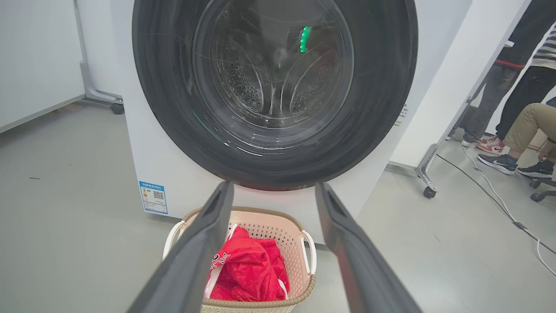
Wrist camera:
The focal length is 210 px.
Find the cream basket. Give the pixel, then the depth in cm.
(x=282, y=221), 49.6 cm
